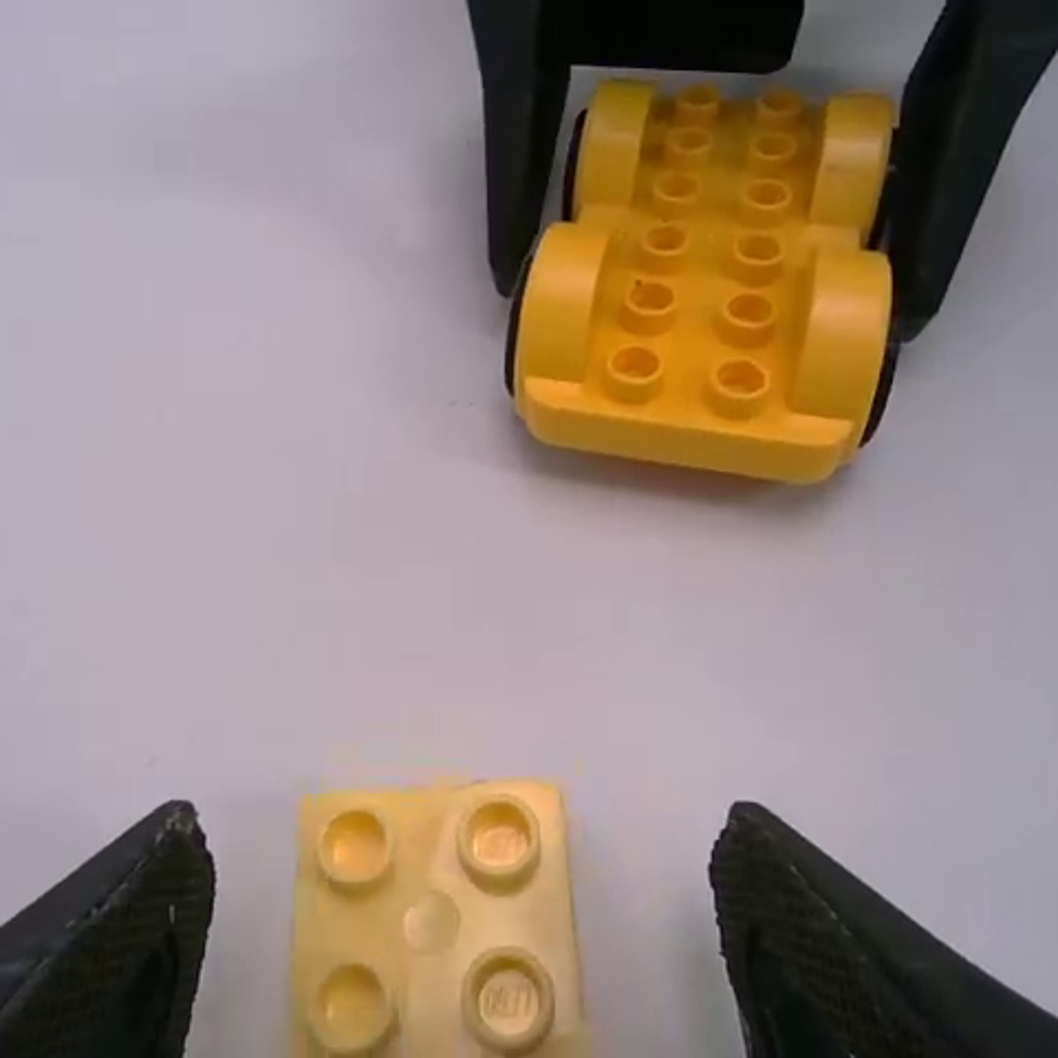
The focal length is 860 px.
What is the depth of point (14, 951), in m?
0.06
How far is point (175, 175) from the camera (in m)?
0.22
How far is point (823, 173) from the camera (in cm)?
14.8
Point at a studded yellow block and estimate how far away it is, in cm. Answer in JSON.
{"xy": [430, 904], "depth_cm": 9.1}
